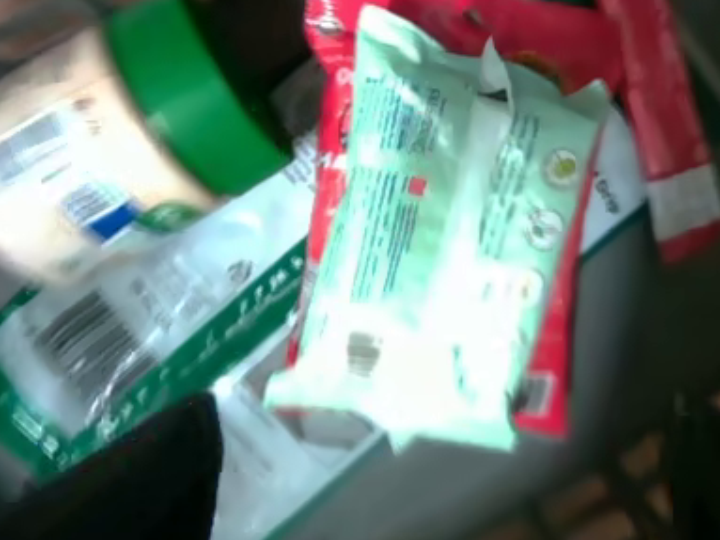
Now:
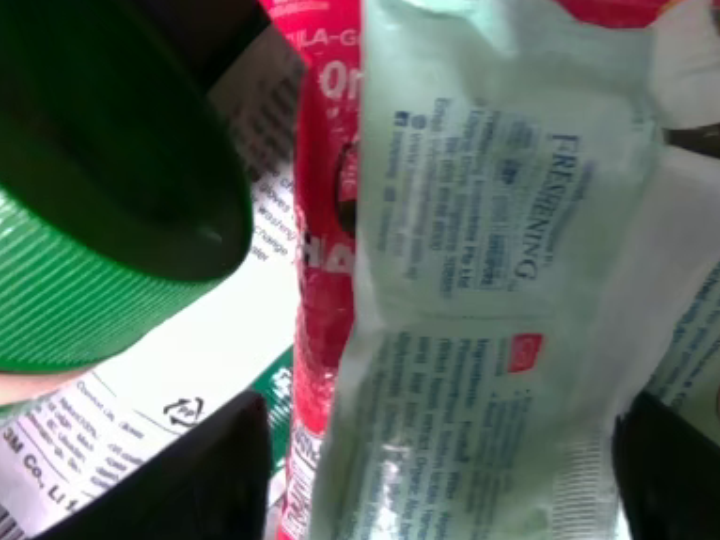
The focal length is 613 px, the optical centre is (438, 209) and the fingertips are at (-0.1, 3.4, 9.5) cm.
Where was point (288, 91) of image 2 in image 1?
[314, 93]
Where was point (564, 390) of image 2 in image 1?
[436, 202]
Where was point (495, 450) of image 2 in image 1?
[400, 228]
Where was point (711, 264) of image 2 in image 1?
[500, 146]
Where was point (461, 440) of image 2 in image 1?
[385, 220]
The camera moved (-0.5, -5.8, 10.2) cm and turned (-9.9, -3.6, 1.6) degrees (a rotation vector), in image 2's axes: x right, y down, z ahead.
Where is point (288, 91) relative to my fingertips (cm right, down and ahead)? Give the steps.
Match in image 1: (314, 93)
Lens distortion: small
With the camera's turn undone = (314, 93) rotated by (9.9, 3.6, -1.6) degrees = (344, -16)
Disparity in y = -16 - 91 = -107 px
Pixels from centre = -16 - 209 = -225 px
Depth = (focal length * move down - pixels from centre * move ahead) / disparity = (613 * (-5.8) - (-225) * 10.2) / (-107) = (-3555.4 - (-2295)) / (-107) = -1260.4 / (-107) = 11.8 cm
Right of the camera = (x - centre x) * depth / focal length = (288 - 438) * 11.8 / 613 = -2.9 cm
Down from the camera = (y - centre y) * depth / focal length = (91 - 209) * 11.8 / 613 = -2.3 cm
Offset = (right, down, depth) - fingertips = (-2.9, -2.3, 11.8) - (-0.1, 3.4, 9.5) = (-2.8, -5.7, 2.3) cm
Between the fingers? no
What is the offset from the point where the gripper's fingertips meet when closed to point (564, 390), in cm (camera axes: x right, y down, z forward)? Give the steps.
Match in image 1: (436, 202)
Lens distortion: small
With the camera's turn undone = (436, 202) rotated by (9.9, 3.6, -1.6) degrees = (473, 94)
Disparity in y = 94 - 390 = -296 px
Pixels from centre = 94 - 209 = -115 px
Depth = (focal length * move down - pixels from centre * move ahead) / disparity = (613 * (-5.8) - (-115) * 10.2) / (-296) = (-3555.4 - (-1173)) / (-296) = -2382.4 / (-296) = 8.0 cm
Right of the camera = (x - centre x) * depth / focal length = (564 - 438) * 8.0 / 613 = 1.6 cm
Down from the camera = (y - centre y) * depth / focal length = (390 - 209) * 8.0 / 613 = 2.4 cm
Offset = (right, down, depth) - fingertips = (1.6, 2.4, 8.0) - (-0.1, 3.4, 9.5) = (1.7, -1.0, -1.5) cm
Between the fingers? maybe
